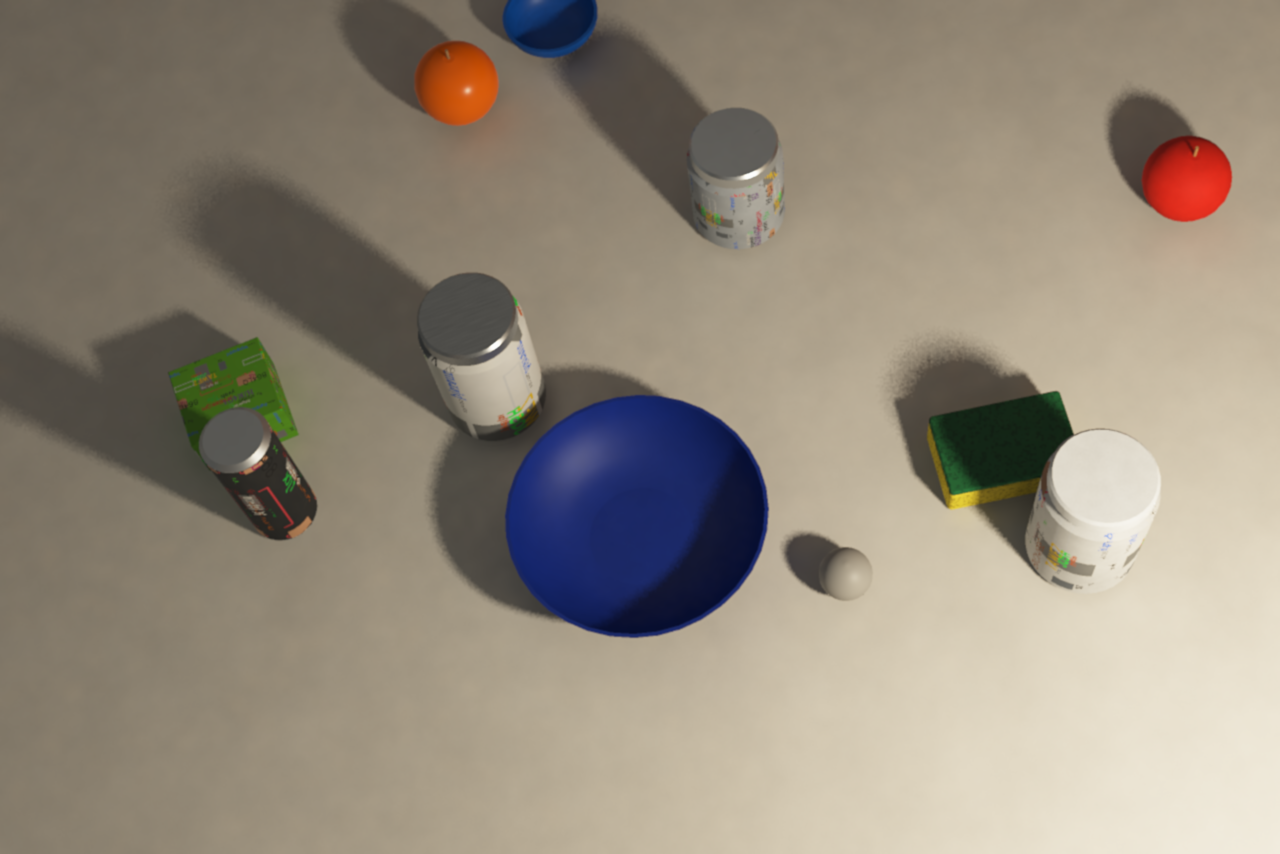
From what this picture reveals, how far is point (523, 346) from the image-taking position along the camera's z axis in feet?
4.06

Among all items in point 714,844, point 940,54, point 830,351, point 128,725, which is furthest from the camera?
point 940,54

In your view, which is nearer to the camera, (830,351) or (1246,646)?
(1246,646)

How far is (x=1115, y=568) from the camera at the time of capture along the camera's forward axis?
1173 millimetres

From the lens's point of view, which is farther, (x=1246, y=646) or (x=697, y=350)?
(x=697, y=350)

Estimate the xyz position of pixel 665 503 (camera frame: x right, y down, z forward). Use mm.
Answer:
(20, 59, 1278)

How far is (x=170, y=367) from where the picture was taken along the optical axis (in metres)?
1.38

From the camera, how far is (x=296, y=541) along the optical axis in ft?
4.26

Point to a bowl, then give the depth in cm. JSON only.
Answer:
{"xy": [636, 516], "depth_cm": 127.6}

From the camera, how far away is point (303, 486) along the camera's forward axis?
1.27 meters

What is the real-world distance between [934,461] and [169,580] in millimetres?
604

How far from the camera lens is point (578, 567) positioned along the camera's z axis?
126.0 centimetres

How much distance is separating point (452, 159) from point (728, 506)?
0.42 meters

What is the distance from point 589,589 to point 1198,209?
1.869 ft

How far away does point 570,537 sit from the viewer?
1271 millimetres

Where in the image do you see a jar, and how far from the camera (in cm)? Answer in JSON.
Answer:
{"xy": [1092, 510], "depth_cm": 111.3}

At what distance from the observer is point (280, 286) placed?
1.41 metres

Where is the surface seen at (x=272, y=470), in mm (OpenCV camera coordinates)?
(-270, 32, 1209)

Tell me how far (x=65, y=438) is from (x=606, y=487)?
1.496ft
